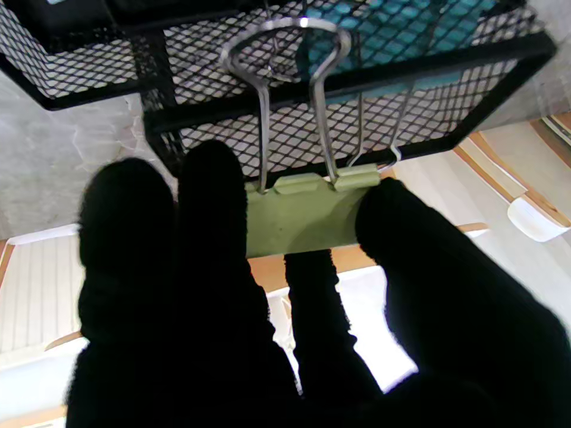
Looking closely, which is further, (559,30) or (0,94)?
(559,30)

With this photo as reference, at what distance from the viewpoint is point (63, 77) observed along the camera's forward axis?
0.131 m

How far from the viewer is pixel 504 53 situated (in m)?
0.078

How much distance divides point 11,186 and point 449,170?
0.401m

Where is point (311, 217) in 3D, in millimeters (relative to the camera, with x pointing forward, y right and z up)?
(119, 9, -1)

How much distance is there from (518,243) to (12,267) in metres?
0.495

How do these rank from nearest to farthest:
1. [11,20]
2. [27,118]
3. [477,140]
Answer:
[11,20]
[27,118]
[477,140]

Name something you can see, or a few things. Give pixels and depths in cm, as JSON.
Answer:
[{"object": "pale green binder clip", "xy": [301, 216], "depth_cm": 11.9}]

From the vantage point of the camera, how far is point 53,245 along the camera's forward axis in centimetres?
33.0

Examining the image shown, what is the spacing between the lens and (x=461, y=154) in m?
0.363

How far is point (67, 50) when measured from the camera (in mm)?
138

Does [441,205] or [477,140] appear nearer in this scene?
[441,205]

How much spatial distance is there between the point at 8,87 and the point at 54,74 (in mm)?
54

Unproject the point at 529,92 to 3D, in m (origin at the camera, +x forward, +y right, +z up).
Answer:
(0.316, 0.235, 0.117)

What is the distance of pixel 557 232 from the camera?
31.0 centimetres

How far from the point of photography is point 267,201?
0.116 metres

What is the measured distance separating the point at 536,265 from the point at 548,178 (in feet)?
0.367

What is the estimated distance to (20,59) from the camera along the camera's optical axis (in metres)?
0.116
